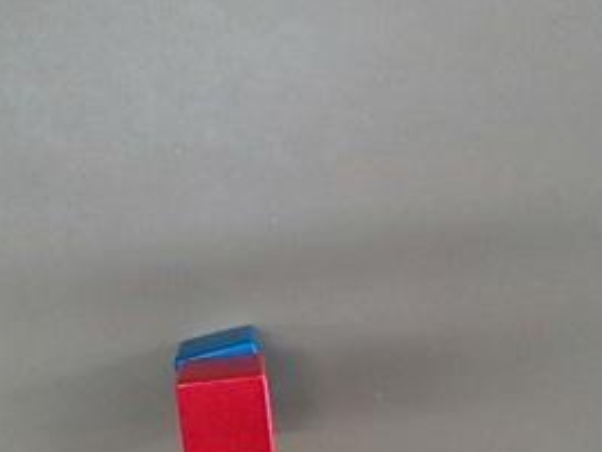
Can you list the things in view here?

There is a red block and a blue block on a plain grey surface.

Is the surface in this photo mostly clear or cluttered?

The surface is mostly clear.

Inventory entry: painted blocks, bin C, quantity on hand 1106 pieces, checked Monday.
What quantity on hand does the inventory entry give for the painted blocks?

1106 pieces

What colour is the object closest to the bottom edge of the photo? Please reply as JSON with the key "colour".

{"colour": "red"}

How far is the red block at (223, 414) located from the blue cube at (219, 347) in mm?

Around 61 mm.

